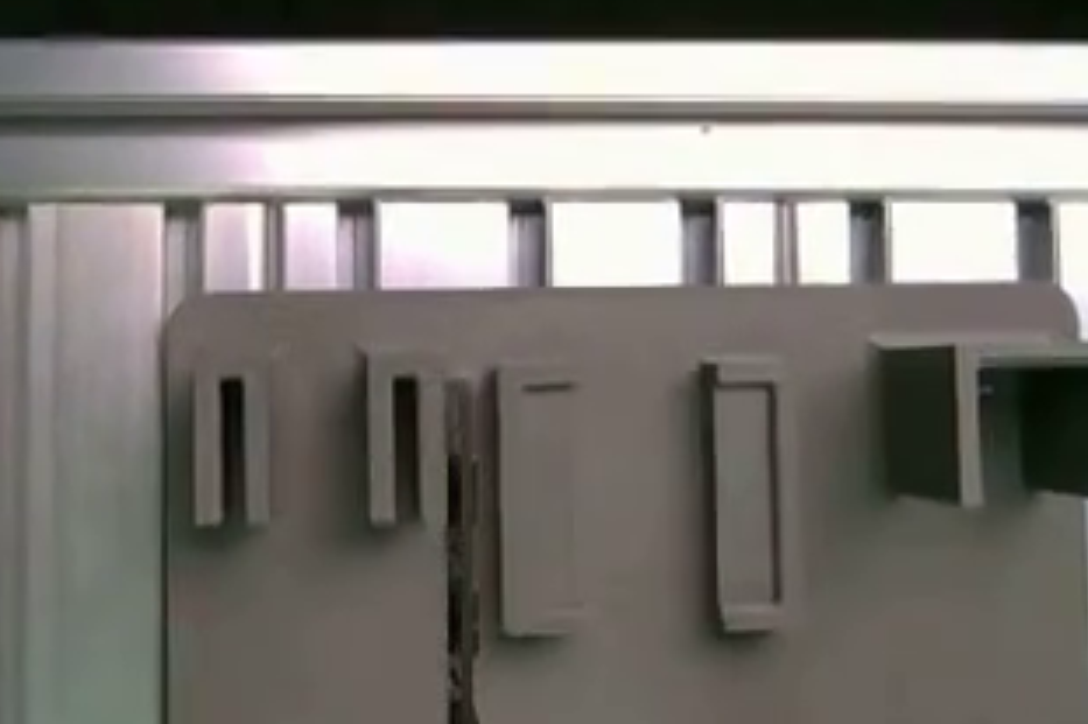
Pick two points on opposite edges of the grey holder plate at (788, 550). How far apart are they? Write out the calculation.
Actual size ≈ 20.6 cm
Edge pixels: (168, 683), (1084, 678)
Apparent size = √((1084 − 168)² + (683 − 678)²) = 916 px
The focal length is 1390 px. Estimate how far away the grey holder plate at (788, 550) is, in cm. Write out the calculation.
Depth = focal length × actual size ÷ apparent size = 1390 × 20.6 ÷ 916 = 31.3 cm
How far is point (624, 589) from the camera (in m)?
0.309
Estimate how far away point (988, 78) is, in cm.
32.2
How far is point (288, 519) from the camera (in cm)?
30.8
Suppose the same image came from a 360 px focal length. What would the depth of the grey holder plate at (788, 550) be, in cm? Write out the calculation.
Depth = focal length × actual size ÷ apparent size = 360 × 20.6 ÷ 916 = 8.1 cm
